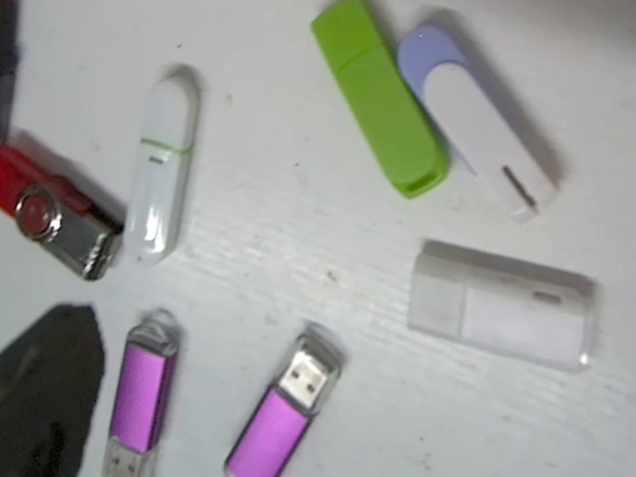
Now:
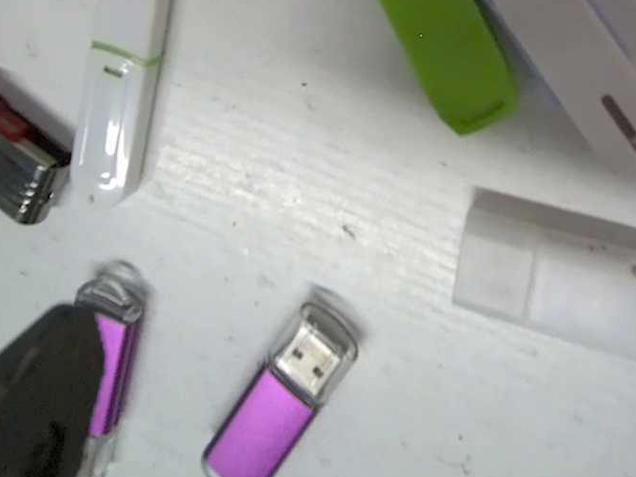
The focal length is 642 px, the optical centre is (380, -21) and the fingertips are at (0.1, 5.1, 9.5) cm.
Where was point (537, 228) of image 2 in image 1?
[466, 266]
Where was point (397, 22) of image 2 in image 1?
[359, 117]
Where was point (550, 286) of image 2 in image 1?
[476, 310]
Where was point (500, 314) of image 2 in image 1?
[443, 335]
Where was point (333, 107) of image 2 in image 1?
[318, 181]
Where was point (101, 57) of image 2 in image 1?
[147, 149]
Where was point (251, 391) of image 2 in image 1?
[261, 408]
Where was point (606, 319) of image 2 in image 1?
[518, 334]
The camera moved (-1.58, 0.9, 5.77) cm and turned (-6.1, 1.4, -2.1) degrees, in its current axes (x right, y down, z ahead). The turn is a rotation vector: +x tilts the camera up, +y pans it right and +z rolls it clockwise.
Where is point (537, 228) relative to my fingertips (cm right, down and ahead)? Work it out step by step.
Same point in image 1: (466, 266)
Lens distortion: small
With the camera's turn undone = (466, 266) rotated by (6.1, -1.4, 2.1) degrees = (438, 189)
Parallax in x = 438 − 537 = -99 px
Pixels from centre = 438 − 380 = 58 px
Depth = (focal length × move right − pixels from centre × move ahead) / parallax = (642 × (-1.58) − 58 × 5.77) / (-99) = (-1014.36 − 334.66) / (-99) = -1349.02 / (-99) = 13.6 cm
Right of the camera ≈ 3.3 cm
Down from the camera ≈ 4.9 cm
From the fingertips = (right, down, depth) − fingertips = (3.3, 4.9, 13.6) − (0.1, 5.1, 9.5) = (3.2, -0.2, 4.1) cm
Between the fingers? no
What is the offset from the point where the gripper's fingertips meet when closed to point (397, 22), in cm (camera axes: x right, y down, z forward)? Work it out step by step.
Same point in image 1: (359, 117)
Lens distortion: small
With the camera's turn undone = (359, 117) rotated by (6.1, -1.4, 2.1) degrees = (340, 46)
Parallax in x = 340 − 397 = -57 px
Pixels from centre = 340 − 380 = -40 px
Depth = (focal length × move right − pixels from centre × move ahead) / parallax = (642 × (-1.58) − (-40) × 5.77) / (-57) = (-1014.36 − (-230.8)) / (-57) = -783.56 / (-57) = 13.7 cm
Right of the camera = (x − centre x) × depth / focal length = (397 − 380) × 13.7 / 642 = 0.4 cm
Down from the camera = (y − centre y) × depth / focal length = (22 − (-21)) × 13.7 / 642 = 0.9 cm
From the fingertips = (right, down, depth) − fingertips = (0.4, 0.9, 13.7) − (0.1, 5.1, 9.5) = (0.3, -4.2, 4.2) cm
Between the fingers? no
